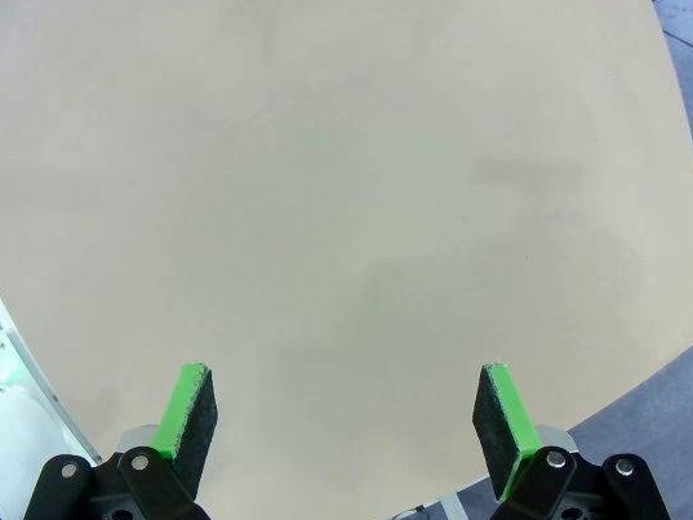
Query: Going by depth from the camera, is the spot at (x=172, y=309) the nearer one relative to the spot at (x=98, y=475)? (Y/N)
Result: N
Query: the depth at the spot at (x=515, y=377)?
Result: about 14.4 in
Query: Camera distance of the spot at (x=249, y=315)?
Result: about 12.7 in
